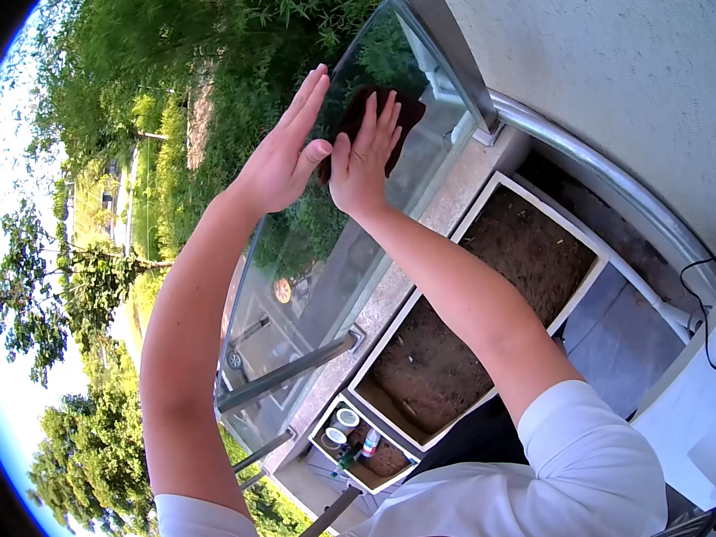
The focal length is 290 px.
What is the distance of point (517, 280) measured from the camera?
2.743 ft

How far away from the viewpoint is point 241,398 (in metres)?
0.622

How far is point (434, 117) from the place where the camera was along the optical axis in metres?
1.304

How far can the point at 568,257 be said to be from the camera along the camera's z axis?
0.731 metres

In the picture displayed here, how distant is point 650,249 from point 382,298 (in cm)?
117.9

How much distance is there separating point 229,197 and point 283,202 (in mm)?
61

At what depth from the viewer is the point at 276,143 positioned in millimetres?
270

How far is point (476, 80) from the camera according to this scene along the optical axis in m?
0.442

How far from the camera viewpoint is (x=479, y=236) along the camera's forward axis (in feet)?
2.994

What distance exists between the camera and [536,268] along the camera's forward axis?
31.83 inches

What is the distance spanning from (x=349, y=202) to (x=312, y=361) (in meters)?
0.644

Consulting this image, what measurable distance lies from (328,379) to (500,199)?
0.983 m

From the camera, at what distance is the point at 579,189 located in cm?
90.6

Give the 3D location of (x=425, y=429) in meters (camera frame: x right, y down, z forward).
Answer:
(0.273, 0.709, 1.098)

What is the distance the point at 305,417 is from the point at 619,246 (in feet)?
5.563

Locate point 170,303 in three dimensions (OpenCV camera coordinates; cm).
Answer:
(-18.7, 3.5, 24.1)

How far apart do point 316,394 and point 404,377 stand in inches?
16.38

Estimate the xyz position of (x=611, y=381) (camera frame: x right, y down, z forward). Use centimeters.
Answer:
(111.4, 53.3, 84.6)
